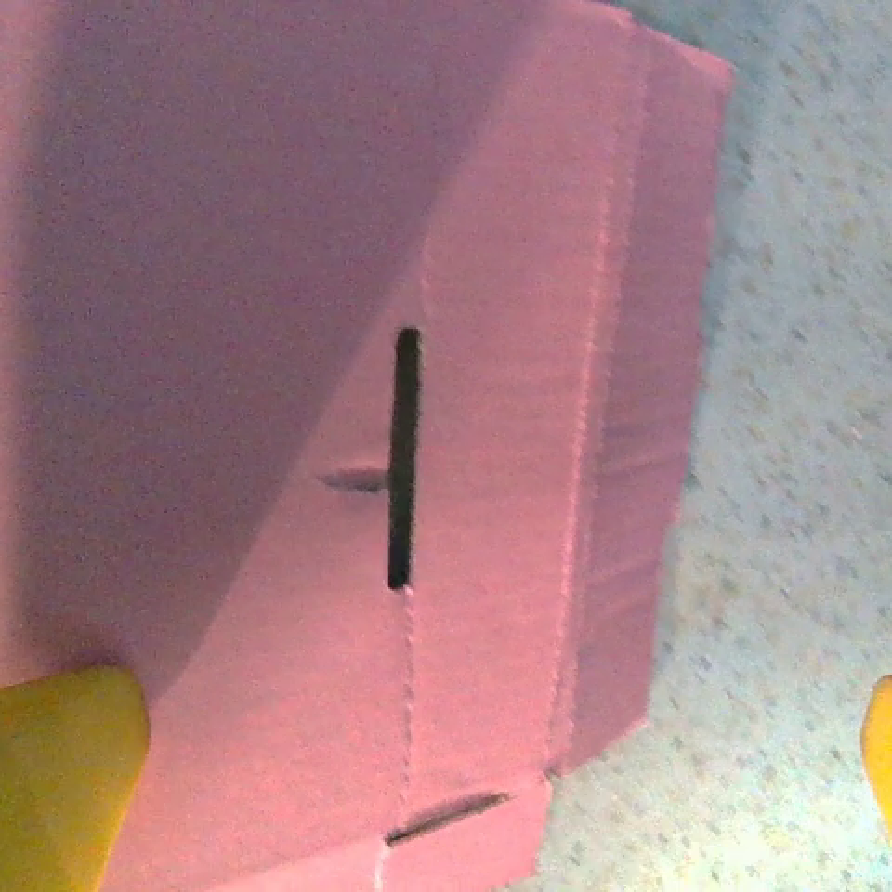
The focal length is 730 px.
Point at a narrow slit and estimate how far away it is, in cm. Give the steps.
Pixel: (406, 407)
Endpoints: (396, 588), (409, 328)
Size in pixels = √((409 − 396)² + (588 − 328)²) = 260 px
Physical size ≈ 3.9 cm
Depth = focal length × physical size ÷ size in pixels = 730 × 3.9 ÷ 260 = 10.9 cm
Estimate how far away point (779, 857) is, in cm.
19.0
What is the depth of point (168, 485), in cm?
9.4
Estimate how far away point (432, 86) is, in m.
0.10
